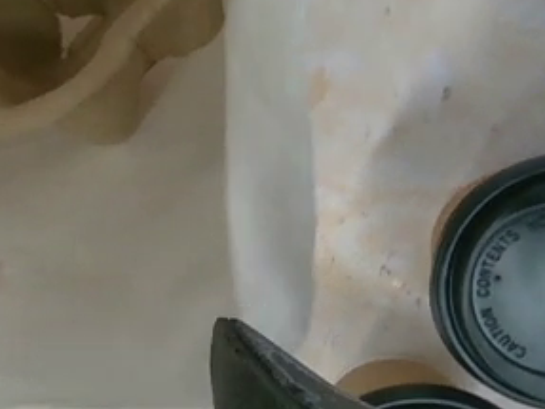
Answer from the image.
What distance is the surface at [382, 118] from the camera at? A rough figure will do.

It's 394 mm away.

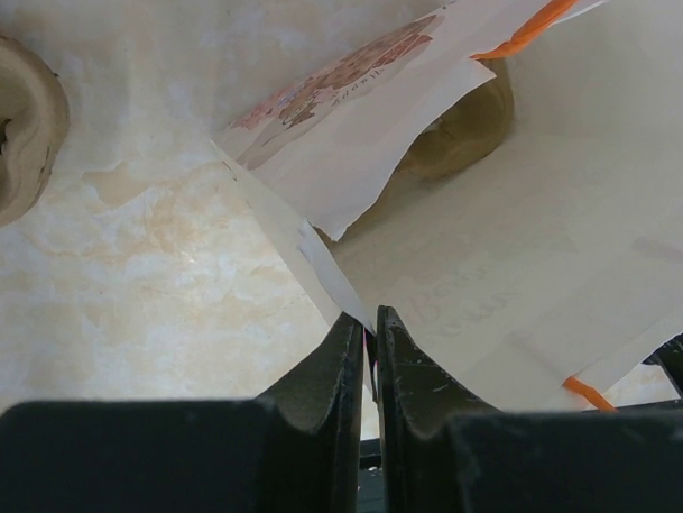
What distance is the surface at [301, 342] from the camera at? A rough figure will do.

It's 433 mm away.

